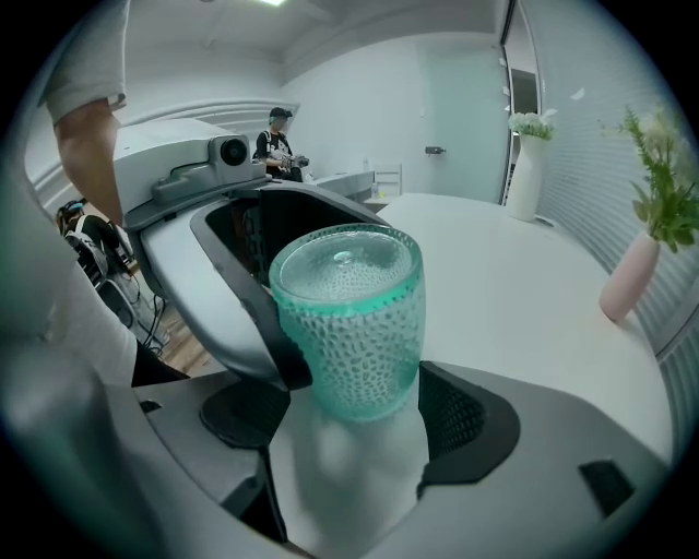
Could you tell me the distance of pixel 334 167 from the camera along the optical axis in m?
2.237

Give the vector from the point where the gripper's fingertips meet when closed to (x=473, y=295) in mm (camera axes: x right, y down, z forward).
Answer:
(154, -36, 64)

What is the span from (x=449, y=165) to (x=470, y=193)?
0.405 meters

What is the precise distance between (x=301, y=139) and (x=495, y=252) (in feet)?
10.374

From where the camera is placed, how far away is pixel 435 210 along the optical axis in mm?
418

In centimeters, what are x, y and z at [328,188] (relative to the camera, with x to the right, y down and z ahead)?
(-21.4, -87.6, 142.4)

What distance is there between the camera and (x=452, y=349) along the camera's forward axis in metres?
0.126

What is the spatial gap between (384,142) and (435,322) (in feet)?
7.758

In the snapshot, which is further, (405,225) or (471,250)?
(405,225)

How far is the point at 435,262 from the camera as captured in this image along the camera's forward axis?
0.746 ft

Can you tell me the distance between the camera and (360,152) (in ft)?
6.247

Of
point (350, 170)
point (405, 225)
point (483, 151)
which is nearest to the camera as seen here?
point (405, 225)

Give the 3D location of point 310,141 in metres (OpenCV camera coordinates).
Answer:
(-0.638, -2.223, 2.112)

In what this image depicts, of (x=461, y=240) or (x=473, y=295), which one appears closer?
(x=473, y=295)

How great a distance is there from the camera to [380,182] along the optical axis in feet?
6.766

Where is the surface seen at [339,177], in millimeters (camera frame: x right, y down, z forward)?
(-125, -1108, 1585)

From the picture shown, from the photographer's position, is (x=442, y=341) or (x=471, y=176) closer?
(x=442, y=341)

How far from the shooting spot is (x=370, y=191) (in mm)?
2097

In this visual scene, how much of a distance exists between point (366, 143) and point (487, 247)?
2340 mm

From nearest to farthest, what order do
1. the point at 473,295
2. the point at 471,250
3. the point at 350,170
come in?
the point at 473,295 → the point at 471,250 → the point at 350,170

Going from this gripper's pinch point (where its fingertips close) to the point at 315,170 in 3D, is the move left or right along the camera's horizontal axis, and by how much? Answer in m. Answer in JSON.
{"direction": "left", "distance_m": 0.595}

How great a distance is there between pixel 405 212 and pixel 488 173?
6.168ft

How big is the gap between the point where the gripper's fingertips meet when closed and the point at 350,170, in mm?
2657

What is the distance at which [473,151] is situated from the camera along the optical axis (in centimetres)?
123.1

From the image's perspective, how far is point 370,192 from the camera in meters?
2.109

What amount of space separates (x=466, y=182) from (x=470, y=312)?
2.128 metres
